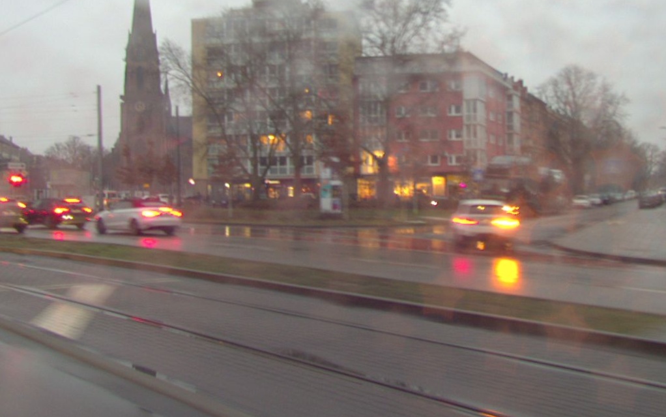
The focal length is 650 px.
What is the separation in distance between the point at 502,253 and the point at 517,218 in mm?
1166

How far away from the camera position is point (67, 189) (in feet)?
228

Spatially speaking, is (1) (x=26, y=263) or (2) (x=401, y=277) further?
(1) (x=26, y=263)

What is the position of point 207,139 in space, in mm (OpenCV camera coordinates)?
(-12576, -6722, 65069)

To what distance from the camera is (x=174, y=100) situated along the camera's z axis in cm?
6054

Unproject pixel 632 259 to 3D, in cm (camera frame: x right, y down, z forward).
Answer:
(739, 122, 1607)

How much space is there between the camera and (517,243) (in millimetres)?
18935

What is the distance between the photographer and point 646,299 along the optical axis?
9.45 metres

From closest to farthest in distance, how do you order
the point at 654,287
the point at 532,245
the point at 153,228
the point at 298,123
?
the point at 654,287
the point at 532,245
the point at 153,228
the point at 298,123

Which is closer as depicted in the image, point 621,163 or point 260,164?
point 621,163

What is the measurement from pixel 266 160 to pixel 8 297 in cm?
6903

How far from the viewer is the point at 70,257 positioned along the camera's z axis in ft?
49.3

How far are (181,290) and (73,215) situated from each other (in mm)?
22255

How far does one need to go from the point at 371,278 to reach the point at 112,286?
427cm

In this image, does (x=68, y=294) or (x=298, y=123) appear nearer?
(x=68, y=294)

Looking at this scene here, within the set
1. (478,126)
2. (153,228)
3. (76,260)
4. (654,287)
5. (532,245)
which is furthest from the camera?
(478,126)

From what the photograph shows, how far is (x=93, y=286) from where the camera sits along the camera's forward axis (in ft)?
35.7

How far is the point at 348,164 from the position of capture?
3521 cm

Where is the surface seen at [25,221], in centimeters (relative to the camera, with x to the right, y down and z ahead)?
(-1282, 52, 2710)

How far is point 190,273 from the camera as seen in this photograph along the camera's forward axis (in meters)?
11.7

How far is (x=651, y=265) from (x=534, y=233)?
378 cm

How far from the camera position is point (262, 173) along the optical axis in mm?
78428

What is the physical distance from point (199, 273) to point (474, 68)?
6887cm
